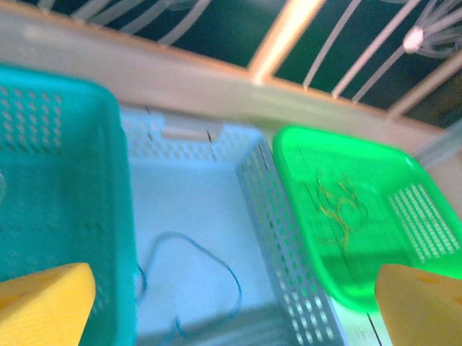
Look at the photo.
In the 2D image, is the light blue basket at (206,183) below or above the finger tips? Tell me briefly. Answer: The light blue basket at (206,183) appears above the finger tips in the 2D image.
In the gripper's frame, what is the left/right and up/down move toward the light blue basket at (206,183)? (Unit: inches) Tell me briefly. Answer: It's 1.5 in to the left and 4.8 in down.
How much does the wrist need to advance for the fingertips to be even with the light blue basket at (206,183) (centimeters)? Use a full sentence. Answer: Ignoring sideways offset, the light blue basket at (206,183) is ahead of the fingertips along the tool axis by 29.6 cm.
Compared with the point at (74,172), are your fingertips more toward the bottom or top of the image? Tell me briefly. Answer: The fingertips are nearer the bottom of the image than the point at (74,172).
